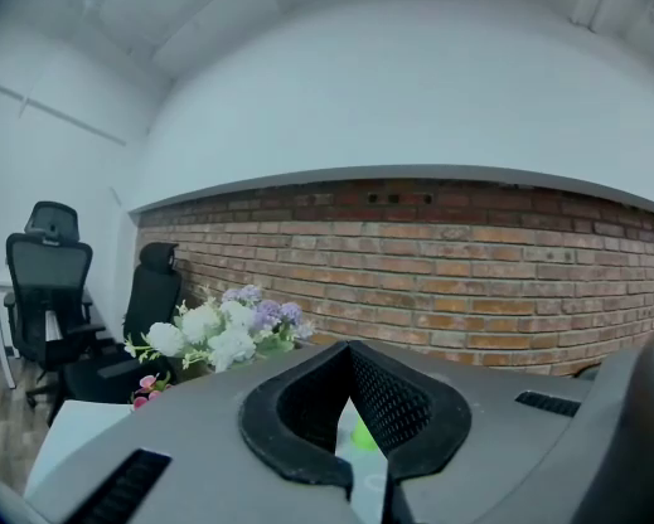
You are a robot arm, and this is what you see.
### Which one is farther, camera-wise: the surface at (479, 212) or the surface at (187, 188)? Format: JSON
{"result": "surface at (187, 188)"}

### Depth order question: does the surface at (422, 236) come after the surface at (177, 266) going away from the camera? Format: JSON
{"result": false}

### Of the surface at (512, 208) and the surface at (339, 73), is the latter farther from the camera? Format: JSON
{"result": true}

